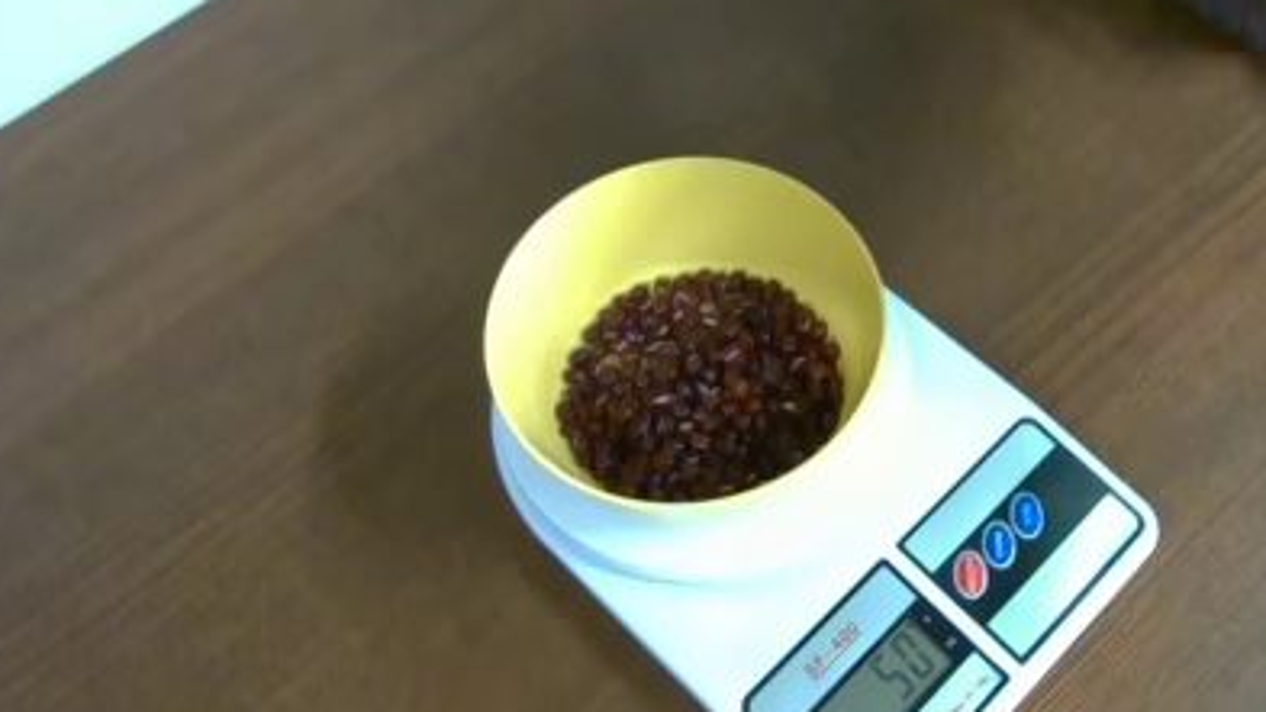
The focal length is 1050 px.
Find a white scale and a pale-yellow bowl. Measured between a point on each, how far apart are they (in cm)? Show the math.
White scale: at (858, 642), depth ~ 33.4 cm
Pale-yellow bowl: at (671, 217), depth ~ 34.6 cm
Offset across the image ~ 15.1 cm
Depth offset = 34.6 - 33.4 = 1.2 cm
Distance = sqrt(offset across the image**2 + depth offset**2) = sqrt(15.1**2 + 1.2**2) = 15.1 cm
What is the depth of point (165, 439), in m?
0.39
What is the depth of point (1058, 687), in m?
0.35
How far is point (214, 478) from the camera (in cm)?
38.7
